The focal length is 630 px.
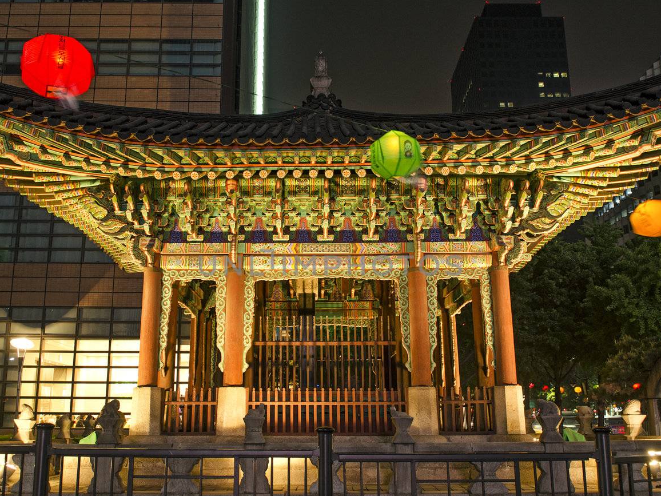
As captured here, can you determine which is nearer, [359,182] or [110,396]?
[359,182]

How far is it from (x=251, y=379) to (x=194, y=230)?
9.35 feet

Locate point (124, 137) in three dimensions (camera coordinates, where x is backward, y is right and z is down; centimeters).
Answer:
(-969, -315, -170)

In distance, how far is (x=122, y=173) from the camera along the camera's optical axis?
10355mm

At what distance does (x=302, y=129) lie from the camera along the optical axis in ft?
37.6

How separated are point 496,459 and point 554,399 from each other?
97.5ft

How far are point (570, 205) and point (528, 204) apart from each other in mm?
1530

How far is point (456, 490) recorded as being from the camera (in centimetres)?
946

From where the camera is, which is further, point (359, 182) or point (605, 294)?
point (605, 294)

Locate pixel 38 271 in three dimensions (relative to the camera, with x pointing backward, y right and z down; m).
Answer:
(-25.88, -12.05, 0.97)

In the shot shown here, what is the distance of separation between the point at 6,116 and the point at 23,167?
1.19 meters

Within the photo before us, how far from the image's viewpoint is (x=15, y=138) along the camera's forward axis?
379 inches

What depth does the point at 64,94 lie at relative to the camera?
11.4 metres

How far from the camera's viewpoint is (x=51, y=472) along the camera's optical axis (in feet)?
38.9

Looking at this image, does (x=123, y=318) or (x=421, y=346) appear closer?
(x=421, y=346)

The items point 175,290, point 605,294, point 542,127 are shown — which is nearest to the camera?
point 542,127

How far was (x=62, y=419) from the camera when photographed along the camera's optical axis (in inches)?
498

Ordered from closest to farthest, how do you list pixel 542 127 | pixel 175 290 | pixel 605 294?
1. pixel 542 127
2. pixel 175 290
3. pixel 605 294

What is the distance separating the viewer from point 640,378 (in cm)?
2010

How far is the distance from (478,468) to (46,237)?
2262 centimetres

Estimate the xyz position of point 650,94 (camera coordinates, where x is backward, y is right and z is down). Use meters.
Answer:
(-9.73, 4.91, -2.36)

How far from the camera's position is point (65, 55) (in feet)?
36.1

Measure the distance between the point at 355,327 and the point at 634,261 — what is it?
1466 centimetres
